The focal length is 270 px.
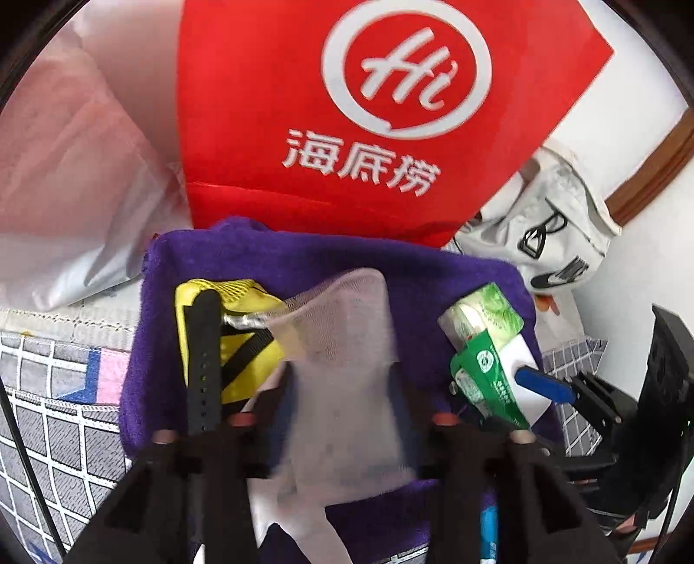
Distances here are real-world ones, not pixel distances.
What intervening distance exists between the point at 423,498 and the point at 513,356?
5.46 inches

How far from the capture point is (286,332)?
0.487 feet

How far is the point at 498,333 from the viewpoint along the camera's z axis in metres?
0.20

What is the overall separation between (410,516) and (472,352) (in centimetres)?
12.8

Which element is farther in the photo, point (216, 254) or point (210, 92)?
point (216, 254)

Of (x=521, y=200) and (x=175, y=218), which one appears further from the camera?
(x=521, y=200)

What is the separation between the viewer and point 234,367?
5.34 inches

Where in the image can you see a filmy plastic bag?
(74, 182)

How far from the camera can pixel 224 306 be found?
0.14 metres

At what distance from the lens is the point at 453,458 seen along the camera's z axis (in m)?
0.06

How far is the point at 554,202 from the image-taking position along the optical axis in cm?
18.8

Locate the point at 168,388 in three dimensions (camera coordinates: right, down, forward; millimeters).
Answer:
(-90, 45, 111)

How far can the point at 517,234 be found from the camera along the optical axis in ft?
0.73

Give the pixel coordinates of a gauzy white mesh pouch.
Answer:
[347, 347]

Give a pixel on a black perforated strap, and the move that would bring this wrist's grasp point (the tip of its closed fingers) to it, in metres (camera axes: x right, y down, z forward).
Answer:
[202, 365], offset (-0.070, -0.003, -0.013)

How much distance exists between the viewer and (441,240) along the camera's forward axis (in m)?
0.22

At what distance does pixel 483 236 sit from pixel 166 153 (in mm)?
296

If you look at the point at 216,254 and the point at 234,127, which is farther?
the point at 216,254

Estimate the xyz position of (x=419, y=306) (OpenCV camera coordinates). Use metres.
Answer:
(0.064, 0.004, 0.215)

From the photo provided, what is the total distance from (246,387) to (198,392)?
0.104 feet
